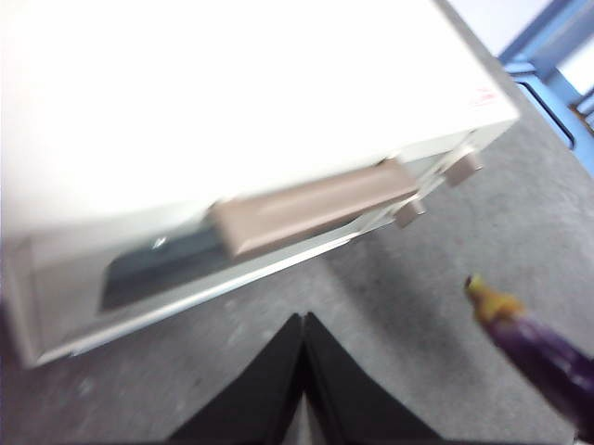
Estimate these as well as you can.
Tell me how the hand must move, in its own frame, to be at the glossy purple eggplant.

About 17.3 centimeters to the right, 12.4 centimeters down and 13.0 centimeters forward.

